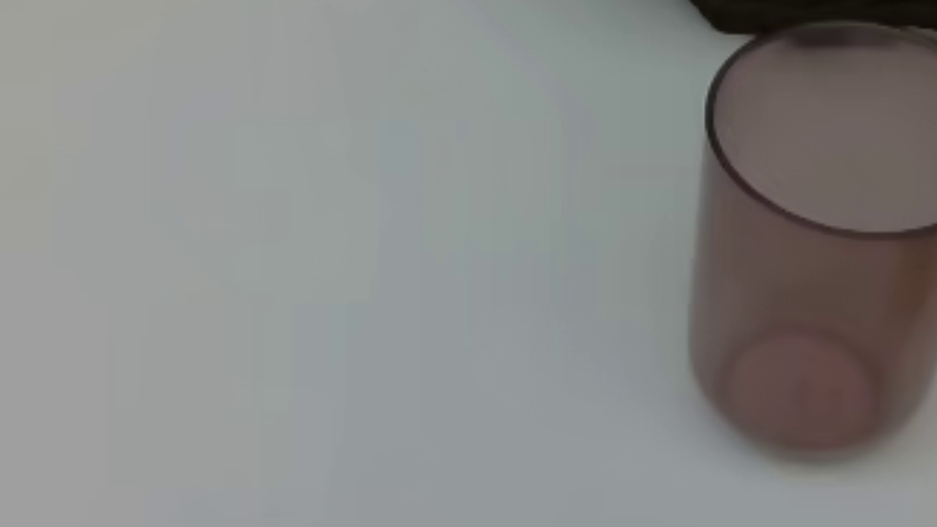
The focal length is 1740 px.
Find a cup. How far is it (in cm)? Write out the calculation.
Pixel: (861, 156)
Edge pixels: (836, 454), (867, 23)
Apparent size = sqrt((867 - 836)**2 + (454 - 23)**2) = 432 px
Real size ~ 11.0 cm
Depth = focal length * real size / apparent size = 1740 * 11.0 / 432 = 44.3 cm
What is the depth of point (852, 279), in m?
0.390
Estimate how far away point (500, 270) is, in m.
0.496
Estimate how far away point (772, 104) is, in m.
0.425
